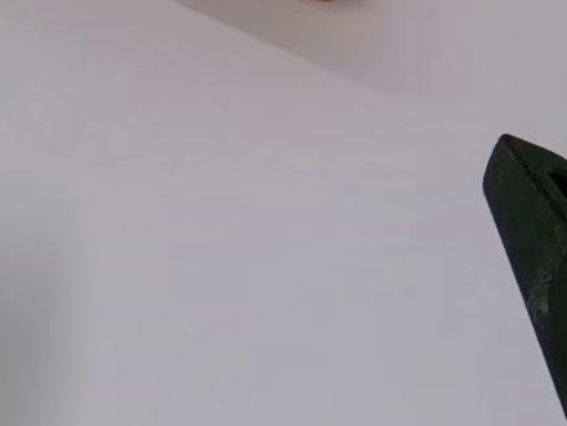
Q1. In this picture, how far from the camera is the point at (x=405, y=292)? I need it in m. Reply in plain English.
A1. Somewhere near 0.351 m.

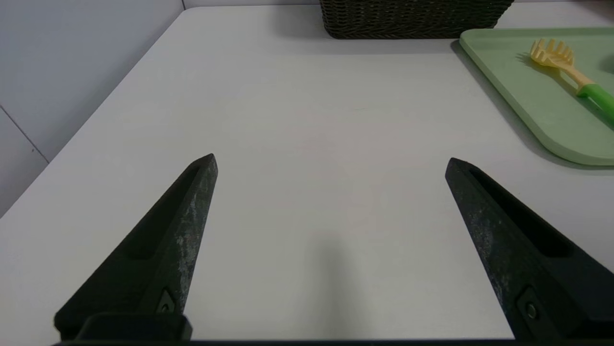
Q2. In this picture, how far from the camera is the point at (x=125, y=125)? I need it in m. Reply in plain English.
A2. Somewhere near 0.301 m.

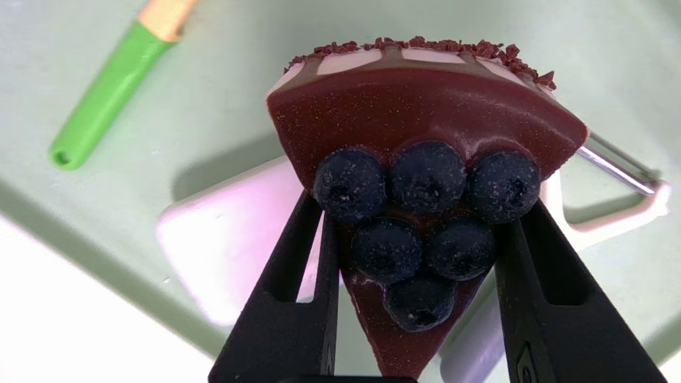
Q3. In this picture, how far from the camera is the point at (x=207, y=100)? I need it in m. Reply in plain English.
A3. Somewhere near 0.192 m.

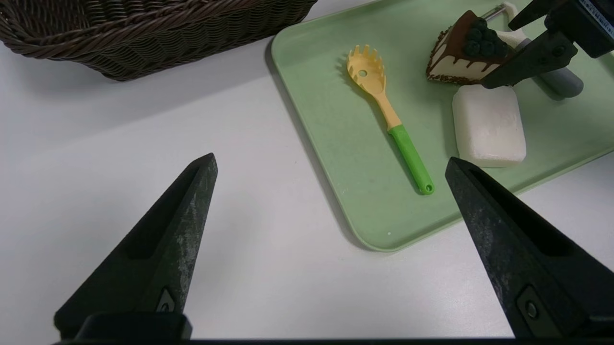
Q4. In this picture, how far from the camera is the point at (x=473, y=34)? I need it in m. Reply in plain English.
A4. Somewhere near 0.307 m.

